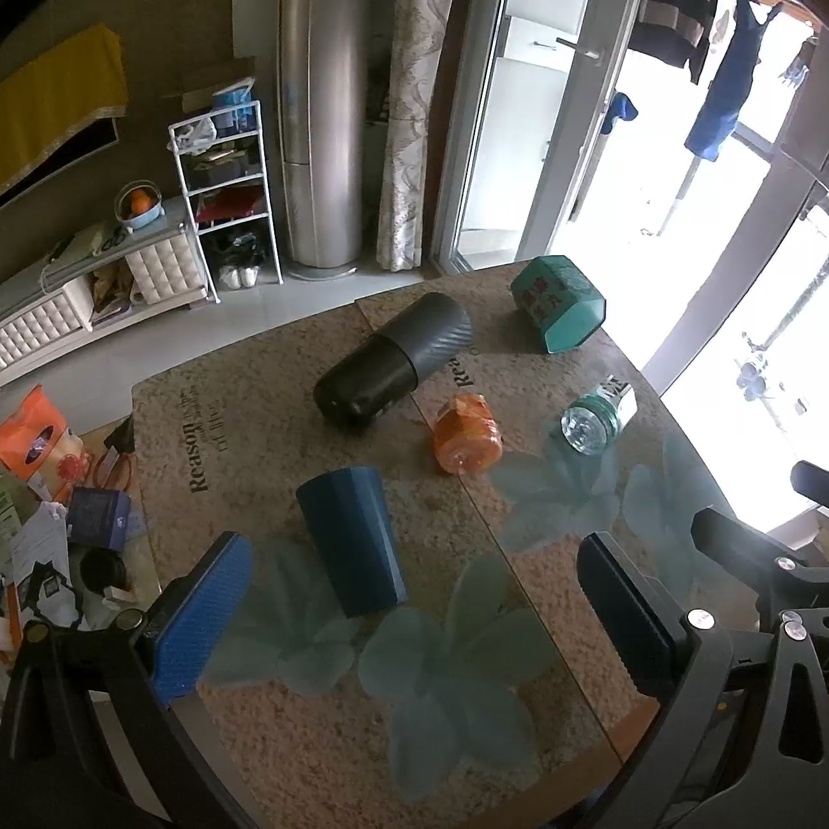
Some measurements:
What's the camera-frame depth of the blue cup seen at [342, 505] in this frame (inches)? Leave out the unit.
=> 11.6
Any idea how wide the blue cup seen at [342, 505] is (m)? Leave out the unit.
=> 0.061
